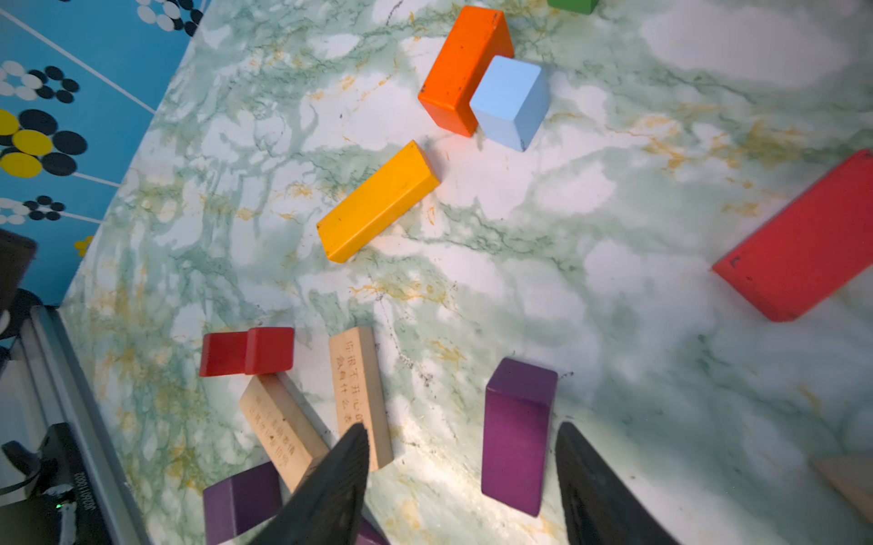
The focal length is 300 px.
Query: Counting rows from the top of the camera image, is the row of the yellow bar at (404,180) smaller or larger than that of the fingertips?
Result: smaller
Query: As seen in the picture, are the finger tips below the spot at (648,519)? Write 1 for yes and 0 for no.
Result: 0
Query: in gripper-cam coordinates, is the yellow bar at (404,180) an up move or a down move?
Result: up
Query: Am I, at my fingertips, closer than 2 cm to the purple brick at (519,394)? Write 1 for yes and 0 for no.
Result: 0
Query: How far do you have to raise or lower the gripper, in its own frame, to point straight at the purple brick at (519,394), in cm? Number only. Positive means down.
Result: 2.5
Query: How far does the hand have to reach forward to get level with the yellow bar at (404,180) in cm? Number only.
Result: 13.1
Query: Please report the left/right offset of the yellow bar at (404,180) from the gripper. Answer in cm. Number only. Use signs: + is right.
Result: -3.2
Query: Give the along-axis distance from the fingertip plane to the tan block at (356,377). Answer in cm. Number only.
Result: 7.1
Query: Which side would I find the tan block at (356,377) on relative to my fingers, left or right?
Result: left
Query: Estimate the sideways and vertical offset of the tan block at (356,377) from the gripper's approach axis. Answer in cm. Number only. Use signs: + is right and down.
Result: -5.8, 4.8
